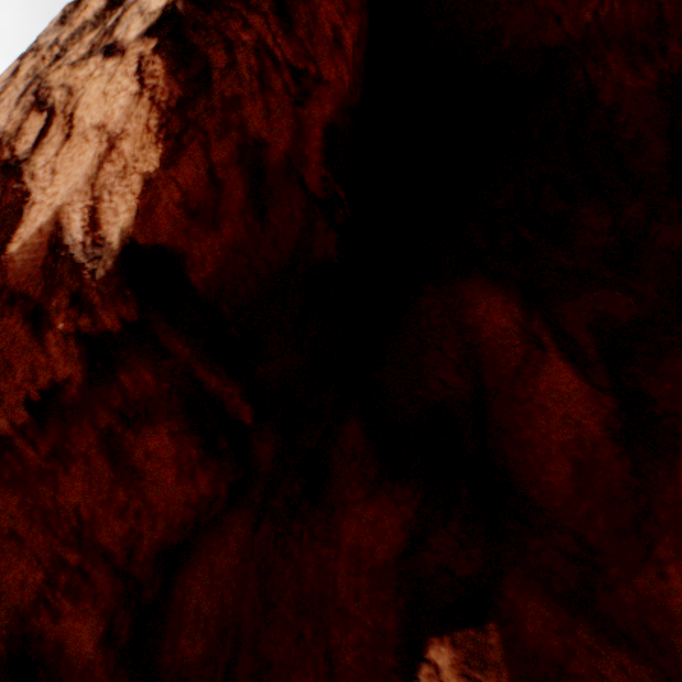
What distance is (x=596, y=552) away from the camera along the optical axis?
250 cm

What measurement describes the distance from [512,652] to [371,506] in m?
1.07

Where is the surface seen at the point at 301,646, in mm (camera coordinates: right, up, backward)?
(-230, -1764, -2674)

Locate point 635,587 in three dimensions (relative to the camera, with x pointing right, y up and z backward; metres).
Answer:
(1.42, -1.20, -2.36)

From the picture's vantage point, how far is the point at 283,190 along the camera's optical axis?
3.47 m

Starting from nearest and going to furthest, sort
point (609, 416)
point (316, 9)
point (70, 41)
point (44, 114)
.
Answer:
1. point (609, 416)
2. point (316, 9)
3. point (44, 114)
4. point (70, 41)

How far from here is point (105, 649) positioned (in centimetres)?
282

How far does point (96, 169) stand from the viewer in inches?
127

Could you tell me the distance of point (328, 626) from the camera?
8.55ft

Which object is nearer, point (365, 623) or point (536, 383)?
point (365, 623)

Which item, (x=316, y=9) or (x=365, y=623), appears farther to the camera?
(x=316, y=9)

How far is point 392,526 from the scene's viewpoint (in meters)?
2.79

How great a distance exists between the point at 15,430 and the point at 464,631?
274 centimetres

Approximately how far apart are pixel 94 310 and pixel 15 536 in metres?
1.49

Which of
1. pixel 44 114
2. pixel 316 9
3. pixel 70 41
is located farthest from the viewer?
pixel 70 41

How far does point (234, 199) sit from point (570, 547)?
2854 mm

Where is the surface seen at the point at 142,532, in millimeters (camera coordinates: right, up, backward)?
(-1275, -1229, -2961)

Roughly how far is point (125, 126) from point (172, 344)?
1538 millimetres

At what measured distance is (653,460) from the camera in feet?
8.34

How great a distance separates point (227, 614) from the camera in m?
2.93

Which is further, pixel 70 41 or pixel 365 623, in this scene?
pixel 70 41

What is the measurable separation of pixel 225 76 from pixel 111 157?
0.93 metres

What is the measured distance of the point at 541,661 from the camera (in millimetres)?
2115
